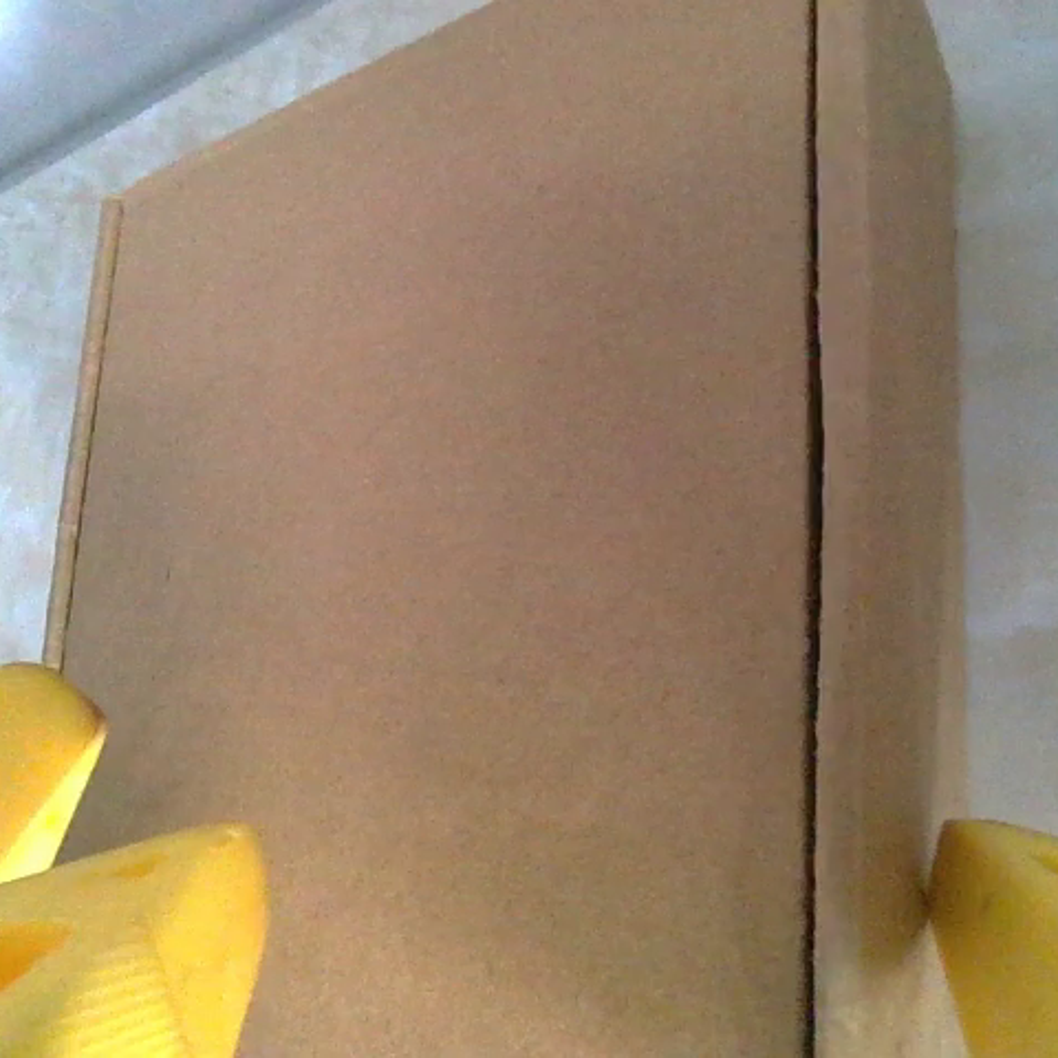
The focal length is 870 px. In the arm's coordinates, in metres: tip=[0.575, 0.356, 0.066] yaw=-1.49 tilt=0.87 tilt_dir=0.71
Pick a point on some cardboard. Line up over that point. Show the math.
Cardboard: pixel (492, 534)
Going straight down, the gripper lands at: (599, 865)
Offset right in the picture ≈ -0.014 m
Offset up in the picture ≈ 0.038 m
Picture right, in the arm's axes = (cos(yaw), sin(yaw)) = (cos(-1.49), sin(-1.49)) = (0.081, -0.997)
Picture up, in the arm's axes = (-sin(yaw), cos(yaw)) = (0.997, 0.081)
Move = offset right × picture right + offset up × picture up = -0.014 × (0.081, -0.997) + 0.038 × (0.997, 0.081) = (0.037, 0.017) m
Goal = tip + move = (0.575, 0.356) + (0.037, 0.017) = (0.612, 0.373) m
Distance to move = √(0.037² + 0.017²) = 0.041 m
Lined up before the move (within 0.02 m)? 0.041 ≥ 0.02, so no
